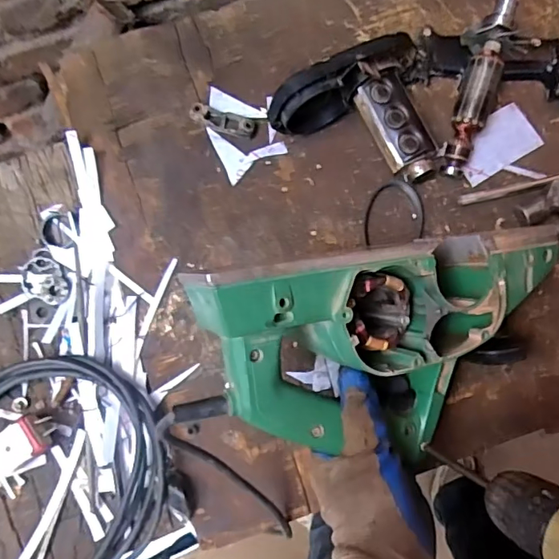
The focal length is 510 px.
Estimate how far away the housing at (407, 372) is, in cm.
37.0
